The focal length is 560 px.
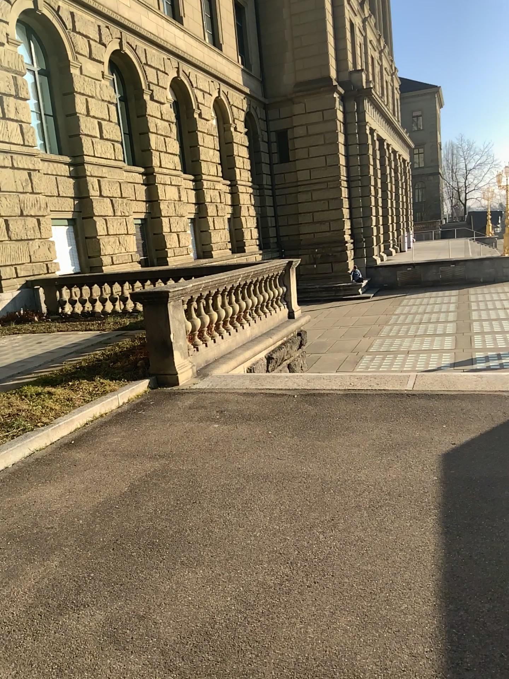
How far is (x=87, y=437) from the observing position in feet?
16.2

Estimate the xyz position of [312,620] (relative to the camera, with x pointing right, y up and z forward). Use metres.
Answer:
(0.24, -1.14, 2.23)

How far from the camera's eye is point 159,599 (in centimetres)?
243

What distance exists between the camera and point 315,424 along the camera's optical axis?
453 centimetres

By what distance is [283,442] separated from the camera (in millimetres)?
4207

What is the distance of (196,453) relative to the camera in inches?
164

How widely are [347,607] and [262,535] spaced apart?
2.31 feet

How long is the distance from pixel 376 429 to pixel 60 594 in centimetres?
254

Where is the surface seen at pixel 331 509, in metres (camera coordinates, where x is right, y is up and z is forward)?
(0.43, -0.98, 3.12)

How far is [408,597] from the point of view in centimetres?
231

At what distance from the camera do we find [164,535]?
298cm

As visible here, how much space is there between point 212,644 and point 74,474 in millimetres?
2150

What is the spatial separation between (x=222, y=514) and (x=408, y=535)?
1.02 metres

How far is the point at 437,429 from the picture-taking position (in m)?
4.12

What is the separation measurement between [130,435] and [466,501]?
2841mm

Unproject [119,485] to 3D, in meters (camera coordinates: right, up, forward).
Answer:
(-0.88, -1.01, 3.70)

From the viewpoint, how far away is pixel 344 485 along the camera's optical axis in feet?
11.2
